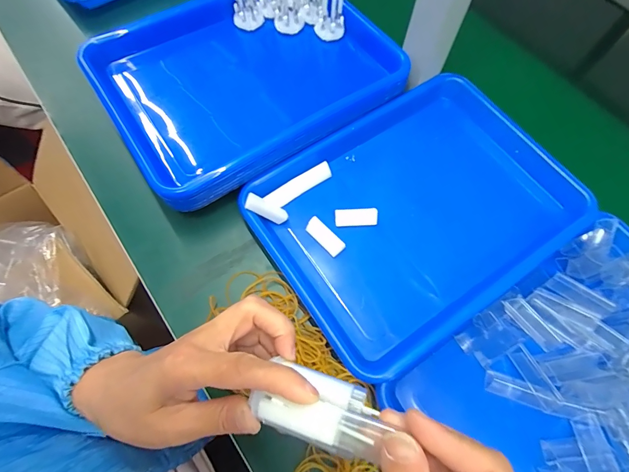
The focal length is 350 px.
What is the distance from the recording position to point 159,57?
1.512ft

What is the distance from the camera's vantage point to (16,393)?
224 mm

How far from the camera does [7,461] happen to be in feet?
0.716

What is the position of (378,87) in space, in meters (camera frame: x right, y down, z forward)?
(0.074, -0.173, 0.409)

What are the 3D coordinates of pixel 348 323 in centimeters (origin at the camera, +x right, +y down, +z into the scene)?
(3.4, 8.8, 35.2)

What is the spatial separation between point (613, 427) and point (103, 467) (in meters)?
0.414

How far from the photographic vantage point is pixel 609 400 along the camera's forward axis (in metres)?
0.311

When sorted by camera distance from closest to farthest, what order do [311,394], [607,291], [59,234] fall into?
[311,394]
[607,291]
[59,234]

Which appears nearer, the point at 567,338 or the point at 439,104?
the point at 567,338

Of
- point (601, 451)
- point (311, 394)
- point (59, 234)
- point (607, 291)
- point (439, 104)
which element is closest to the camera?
point (311, 394)

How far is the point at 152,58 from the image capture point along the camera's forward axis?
1.502ft

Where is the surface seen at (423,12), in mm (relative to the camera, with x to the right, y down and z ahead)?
(118, -242, 381)

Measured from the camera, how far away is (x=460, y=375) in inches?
13.27

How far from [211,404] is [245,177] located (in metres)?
0.236

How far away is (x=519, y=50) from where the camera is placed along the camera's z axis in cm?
62.6

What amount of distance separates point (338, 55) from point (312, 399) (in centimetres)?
47.4

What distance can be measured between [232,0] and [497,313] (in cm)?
49.6

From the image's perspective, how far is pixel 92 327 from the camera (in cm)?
28.6

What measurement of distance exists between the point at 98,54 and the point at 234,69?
0.169 m

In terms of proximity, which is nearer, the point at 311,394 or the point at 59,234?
the point at 311,394

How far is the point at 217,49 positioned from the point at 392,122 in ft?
0.856

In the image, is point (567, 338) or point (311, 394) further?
point (567, 338)

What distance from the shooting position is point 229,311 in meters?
0.223
